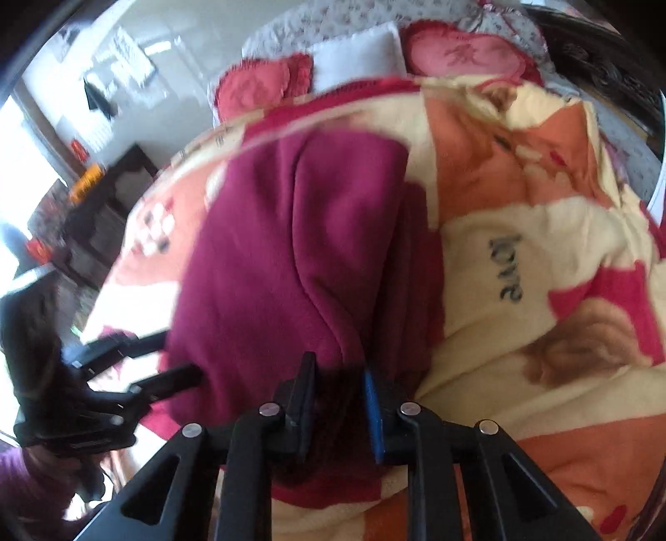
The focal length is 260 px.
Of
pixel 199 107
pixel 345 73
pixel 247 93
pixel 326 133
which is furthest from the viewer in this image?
pixel 199 107

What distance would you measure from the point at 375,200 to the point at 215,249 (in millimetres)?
123

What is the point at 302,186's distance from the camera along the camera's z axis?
0.515 ft

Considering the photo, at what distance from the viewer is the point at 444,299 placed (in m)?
0.17

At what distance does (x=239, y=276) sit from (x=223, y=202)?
3.33 inches

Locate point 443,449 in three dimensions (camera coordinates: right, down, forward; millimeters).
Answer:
(30, 42, 56)

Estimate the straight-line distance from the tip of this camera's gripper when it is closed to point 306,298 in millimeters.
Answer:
38

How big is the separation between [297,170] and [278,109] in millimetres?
372

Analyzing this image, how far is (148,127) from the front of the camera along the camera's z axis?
1084 mm

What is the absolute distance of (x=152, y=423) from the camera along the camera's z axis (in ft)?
0.66

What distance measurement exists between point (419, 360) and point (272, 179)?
0.542 ft

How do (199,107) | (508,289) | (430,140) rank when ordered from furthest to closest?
1. (199,107)
2. (430,140)
3. (508,289)

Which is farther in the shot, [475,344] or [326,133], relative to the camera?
[326,133]

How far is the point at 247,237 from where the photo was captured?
6.61 inches

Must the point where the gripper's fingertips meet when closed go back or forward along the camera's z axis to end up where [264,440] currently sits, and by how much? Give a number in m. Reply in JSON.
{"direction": "back", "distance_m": 0.065}

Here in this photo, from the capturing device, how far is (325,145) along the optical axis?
0.17m

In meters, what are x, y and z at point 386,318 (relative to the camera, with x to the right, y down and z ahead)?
(0.028, 0.013, 0.137)

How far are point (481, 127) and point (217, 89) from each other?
989mm

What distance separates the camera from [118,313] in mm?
346

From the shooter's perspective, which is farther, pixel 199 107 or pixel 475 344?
pixel 199 107

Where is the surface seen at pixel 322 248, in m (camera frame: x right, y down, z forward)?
(-0.007, -0.025, 0.138)

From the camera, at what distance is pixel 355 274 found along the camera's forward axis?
5.20 inches

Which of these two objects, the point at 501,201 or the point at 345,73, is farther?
the point at 345,73

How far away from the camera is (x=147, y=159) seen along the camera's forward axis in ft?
4.26

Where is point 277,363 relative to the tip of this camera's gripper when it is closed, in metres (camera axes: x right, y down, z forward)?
(-0.031, 0.000, 0.002)

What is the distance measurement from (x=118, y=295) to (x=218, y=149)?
0.34 metres

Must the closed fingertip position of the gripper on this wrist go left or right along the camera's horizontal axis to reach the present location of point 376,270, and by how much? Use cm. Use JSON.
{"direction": "right", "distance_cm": 2.1}
